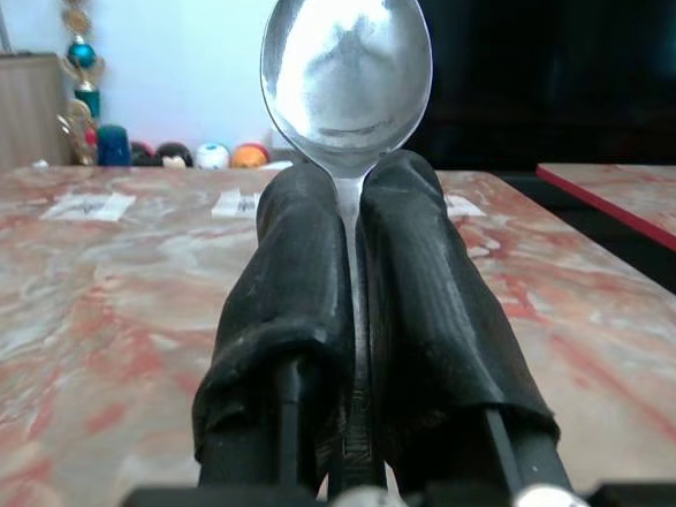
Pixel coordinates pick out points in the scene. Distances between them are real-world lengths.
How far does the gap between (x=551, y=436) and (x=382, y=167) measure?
0.056m

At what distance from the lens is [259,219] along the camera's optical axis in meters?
0.088

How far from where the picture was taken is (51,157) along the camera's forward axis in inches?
47.38

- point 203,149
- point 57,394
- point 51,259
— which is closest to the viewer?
point 57,394

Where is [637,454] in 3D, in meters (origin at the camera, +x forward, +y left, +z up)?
(0.304, -0.194, -0.130)

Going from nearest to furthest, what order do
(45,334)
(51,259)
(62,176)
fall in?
(45,334) < (51,259) < (62,176)

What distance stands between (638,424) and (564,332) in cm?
11.3

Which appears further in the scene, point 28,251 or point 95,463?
point 28,251

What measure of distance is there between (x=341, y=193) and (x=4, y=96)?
122.6cm

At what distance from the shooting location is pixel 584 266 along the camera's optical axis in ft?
1.863

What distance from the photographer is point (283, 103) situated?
11.0 centimetres

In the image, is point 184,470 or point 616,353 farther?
point 616,353

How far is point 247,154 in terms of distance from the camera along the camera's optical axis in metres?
1.341

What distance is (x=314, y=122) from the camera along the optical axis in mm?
110

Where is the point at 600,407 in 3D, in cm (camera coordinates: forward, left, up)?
(34.3, -19.3, -11.3)

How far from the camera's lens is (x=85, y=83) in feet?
4.138

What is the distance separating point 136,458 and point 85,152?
3.866 ft

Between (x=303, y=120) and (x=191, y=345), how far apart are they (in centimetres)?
32.1

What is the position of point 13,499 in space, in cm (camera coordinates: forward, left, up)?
(25.7, 18.0, -13.6)

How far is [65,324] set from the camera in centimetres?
41.0

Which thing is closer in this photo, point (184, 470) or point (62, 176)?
point (184, 470)

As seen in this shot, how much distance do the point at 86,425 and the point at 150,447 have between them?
5.1 cm

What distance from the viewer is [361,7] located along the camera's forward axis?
0.109 metres
